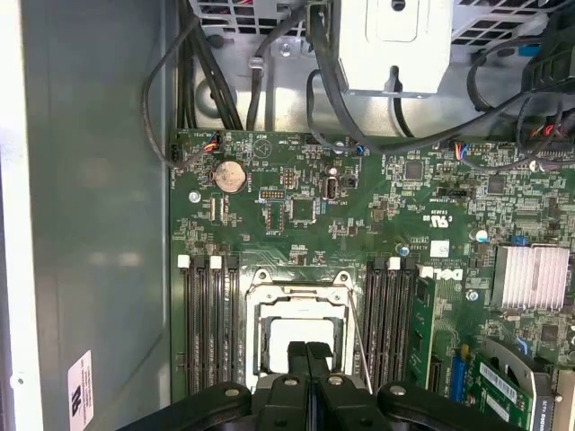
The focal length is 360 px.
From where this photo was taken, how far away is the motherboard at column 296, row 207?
About 24.3 cm
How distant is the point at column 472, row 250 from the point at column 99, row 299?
About 23.4 cm
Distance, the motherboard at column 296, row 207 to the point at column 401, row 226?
About 7.4 cm
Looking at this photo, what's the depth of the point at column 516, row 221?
About 24.9 cm
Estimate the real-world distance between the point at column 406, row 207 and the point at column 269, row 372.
About 14.9 cm
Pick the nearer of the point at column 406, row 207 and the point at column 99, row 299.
The point at column 99, row 299
